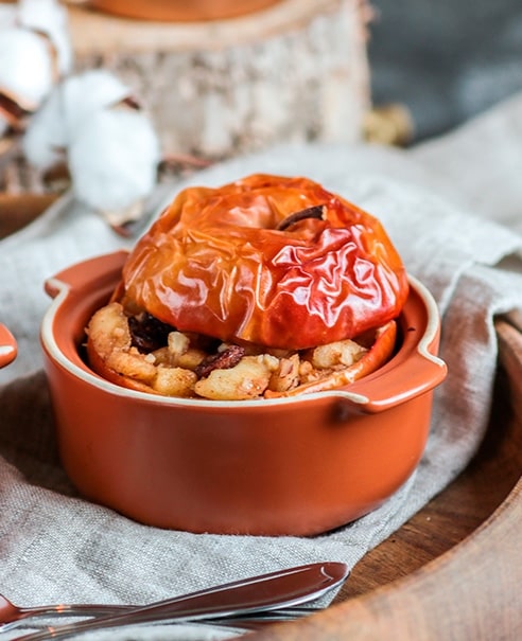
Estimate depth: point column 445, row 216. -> About 0.500 metres
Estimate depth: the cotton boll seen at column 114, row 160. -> About 0.521 metres
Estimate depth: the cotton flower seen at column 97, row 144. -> About 0.519 metres
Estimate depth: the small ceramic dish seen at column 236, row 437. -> About 0.379 metres
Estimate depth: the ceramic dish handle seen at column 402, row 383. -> About 0.380 metres
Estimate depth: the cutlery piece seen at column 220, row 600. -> About 0.362 metres
